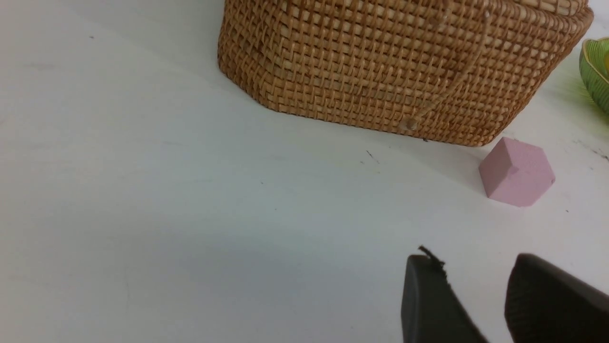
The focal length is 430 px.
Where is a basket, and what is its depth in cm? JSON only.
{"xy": [390, 67], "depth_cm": 30.2}
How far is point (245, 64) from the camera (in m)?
0.314
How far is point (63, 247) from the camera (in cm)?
20.6
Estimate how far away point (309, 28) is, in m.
0.278
